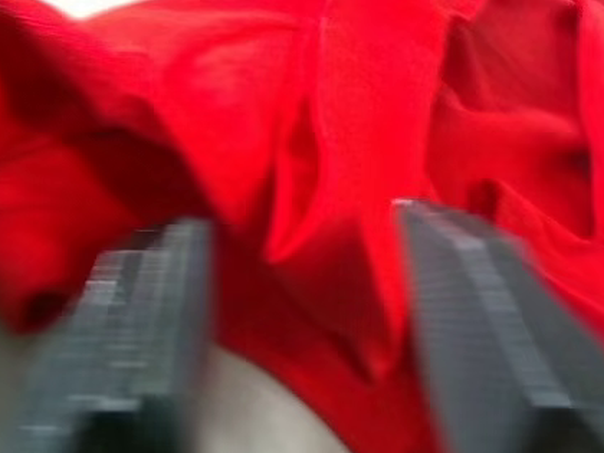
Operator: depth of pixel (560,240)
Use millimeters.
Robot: I'd estimate 178 mm.
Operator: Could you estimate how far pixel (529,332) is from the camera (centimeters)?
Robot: Roughly 6.7 cm.
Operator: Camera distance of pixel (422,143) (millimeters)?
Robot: Pixel (422,143) sits about 139 mm away.
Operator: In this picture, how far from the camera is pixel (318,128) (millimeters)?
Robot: 112 mm or so.
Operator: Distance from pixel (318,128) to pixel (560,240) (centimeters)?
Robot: Estimated: 10.2 cm.
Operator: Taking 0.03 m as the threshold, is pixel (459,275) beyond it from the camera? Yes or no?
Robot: yes
